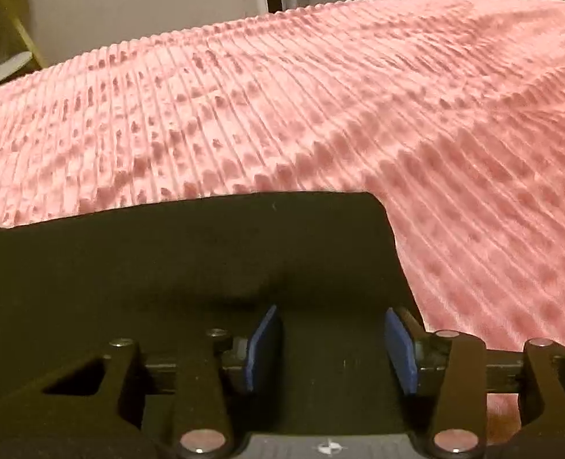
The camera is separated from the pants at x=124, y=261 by 161mm.
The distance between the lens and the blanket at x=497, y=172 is 215mm.
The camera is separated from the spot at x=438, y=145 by 236mm.
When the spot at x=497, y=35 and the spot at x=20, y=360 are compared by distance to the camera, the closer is the spot at x=20, y=360.
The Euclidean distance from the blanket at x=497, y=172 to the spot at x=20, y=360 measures 247mm.
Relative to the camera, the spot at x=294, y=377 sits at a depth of 127mm.
